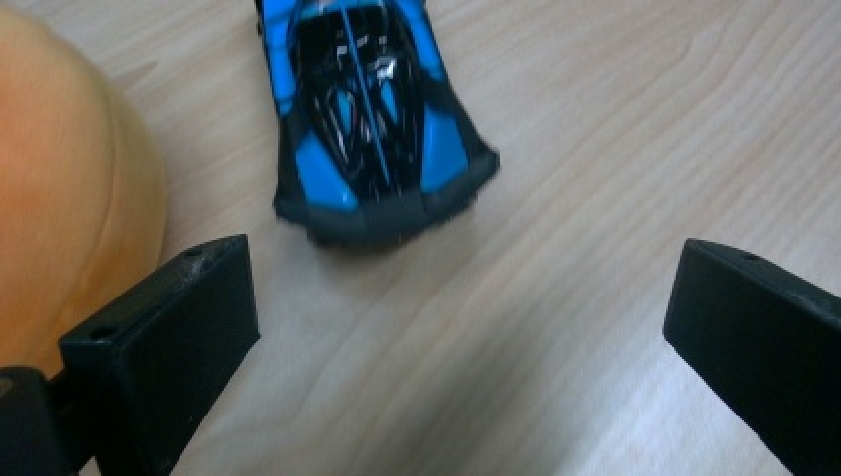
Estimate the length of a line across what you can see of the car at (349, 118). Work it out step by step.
Physical size ≈ 6.1 cm
Opposite edges: (281, 125), (462, 109)
Size in the image = √((462 - 281)² + (125 - 109)²) = 182 px
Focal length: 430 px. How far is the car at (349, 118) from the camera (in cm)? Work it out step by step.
Distance = focal length · physical size / size in the image = 430 · 6.1 / 182 = 14.4 cm
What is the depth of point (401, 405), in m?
0.135
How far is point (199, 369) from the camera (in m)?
0.070
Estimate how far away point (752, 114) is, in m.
0.173
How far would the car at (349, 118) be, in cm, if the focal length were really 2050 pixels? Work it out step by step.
Distance = focal length · physical size / size in the image = 2050 · 6.1 / 182 = 68.7 cm
